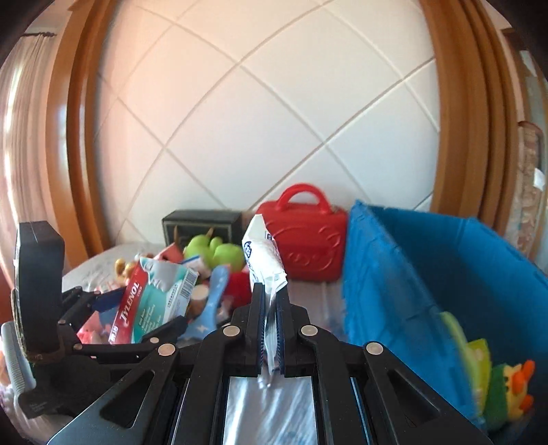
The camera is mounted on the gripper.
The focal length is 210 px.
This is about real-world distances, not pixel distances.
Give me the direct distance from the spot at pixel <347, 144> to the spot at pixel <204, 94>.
About 52.6cm

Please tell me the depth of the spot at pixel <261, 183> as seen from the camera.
About 71.9cm

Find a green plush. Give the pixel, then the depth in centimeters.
<219, 253>, 59.1cm

